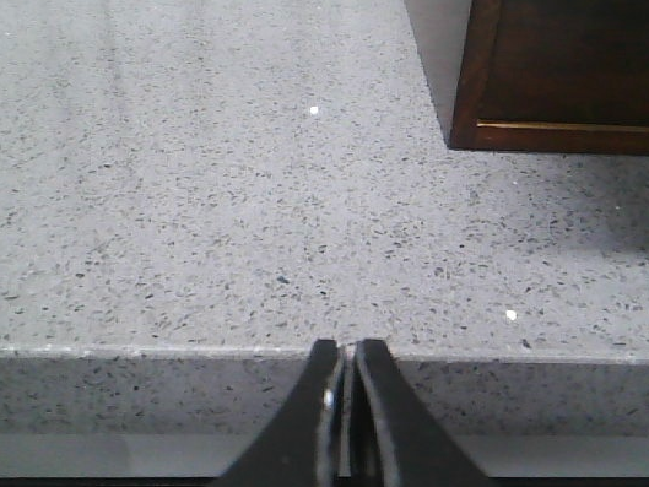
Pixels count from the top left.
Prompt: Does the camera see pixel [361, 329] from a shorter distance than pixel [364, 55]? (yes/no)
Response: yes

Prompt: In the actual world, pixel [364, 55] is how far from pixel [468, 162]? (in cm)
Response: 13.3 cm

Prompt: Looking at this photo, what's the depth of pixel [293, 199]? (in cm)
Response: 24.6 cm

Prompt: does pixel [468, 162] sit further than 50 cm away from the lens
(yes/no)
Response: no

